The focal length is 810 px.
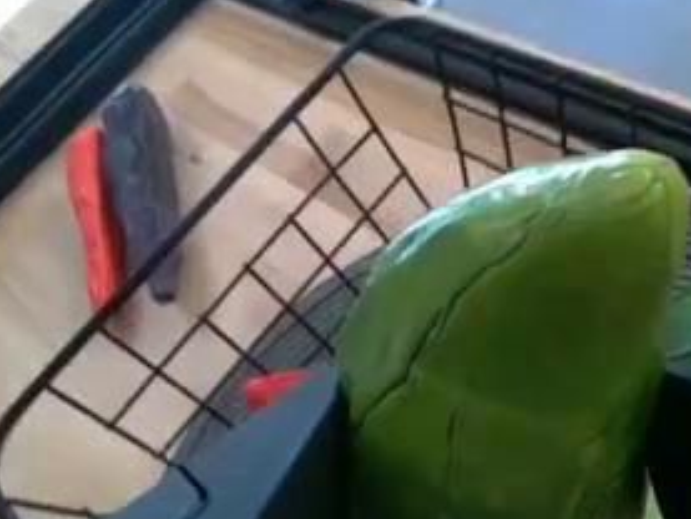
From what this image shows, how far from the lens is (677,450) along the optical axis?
0.089 meters

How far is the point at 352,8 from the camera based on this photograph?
1.671 feet

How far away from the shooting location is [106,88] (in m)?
0.584

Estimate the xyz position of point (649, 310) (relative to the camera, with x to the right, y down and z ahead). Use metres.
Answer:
(0.034, 0.006, 0.088)

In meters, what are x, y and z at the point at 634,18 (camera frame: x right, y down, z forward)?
(0.595, -0.495, 1.607)

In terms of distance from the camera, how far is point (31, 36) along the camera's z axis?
0.661 meters

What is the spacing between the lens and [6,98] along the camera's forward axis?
59.8 centimetres

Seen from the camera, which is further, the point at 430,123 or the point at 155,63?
the point at 155,63

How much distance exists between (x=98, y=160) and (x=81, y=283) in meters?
0.076

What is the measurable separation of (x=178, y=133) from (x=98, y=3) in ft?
0.534

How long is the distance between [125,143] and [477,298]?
436 millimetres

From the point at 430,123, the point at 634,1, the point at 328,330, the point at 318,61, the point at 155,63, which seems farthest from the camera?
the point at 634,1

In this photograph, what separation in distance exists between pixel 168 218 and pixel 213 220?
0.025 metres

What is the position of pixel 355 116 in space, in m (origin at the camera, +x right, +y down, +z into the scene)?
(0.007, -0.084, 0.476)

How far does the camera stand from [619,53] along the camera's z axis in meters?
1.575

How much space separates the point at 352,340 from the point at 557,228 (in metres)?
0.029

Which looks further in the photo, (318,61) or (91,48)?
(91,48)

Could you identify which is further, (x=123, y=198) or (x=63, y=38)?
(x=63, y=38)

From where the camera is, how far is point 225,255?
0.457 m

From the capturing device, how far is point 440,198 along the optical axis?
41.8cm

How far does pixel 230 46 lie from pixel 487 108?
0.671ft

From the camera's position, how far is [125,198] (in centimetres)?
47.8

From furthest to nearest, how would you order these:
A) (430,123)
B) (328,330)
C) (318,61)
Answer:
(318,61) → (430,123) → (328,330)
